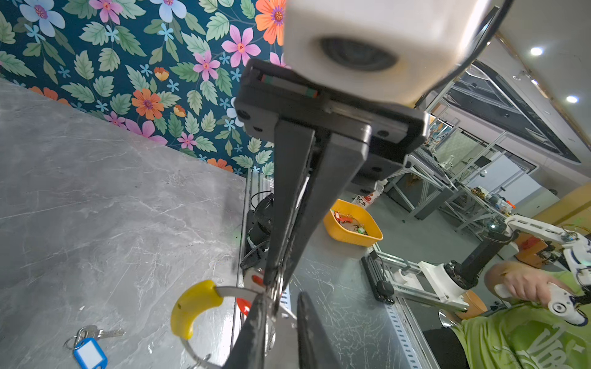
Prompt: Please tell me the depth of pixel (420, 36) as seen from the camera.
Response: 0.038 meters or so.

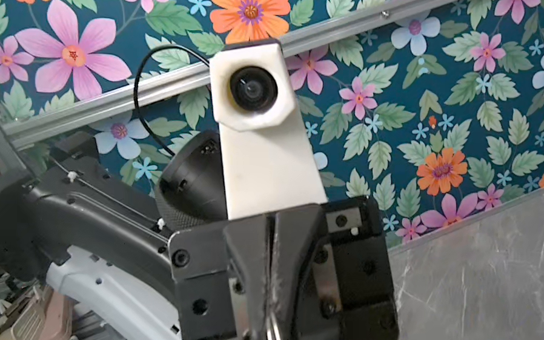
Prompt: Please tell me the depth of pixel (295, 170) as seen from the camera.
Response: 0.201 meters or so.

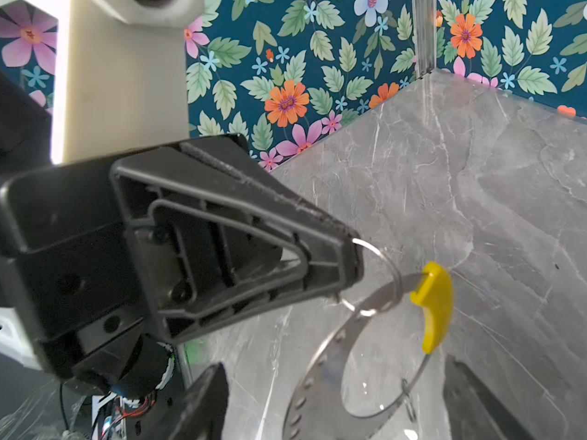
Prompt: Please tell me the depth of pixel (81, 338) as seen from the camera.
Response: 0.119 meters or so.

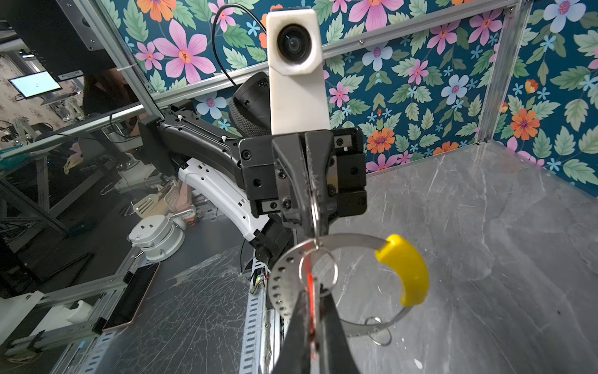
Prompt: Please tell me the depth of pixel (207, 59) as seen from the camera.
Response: 0.556 meters or so.

